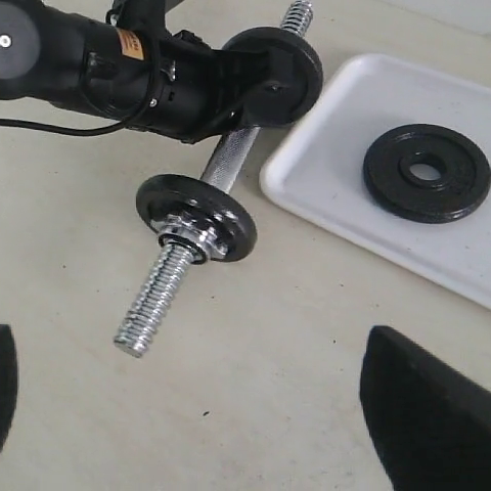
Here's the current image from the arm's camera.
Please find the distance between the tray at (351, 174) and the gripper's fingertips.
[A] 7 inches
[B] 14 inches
B
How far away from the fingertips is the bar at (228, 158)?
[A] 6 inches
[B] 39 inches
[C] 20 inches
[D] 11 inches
D
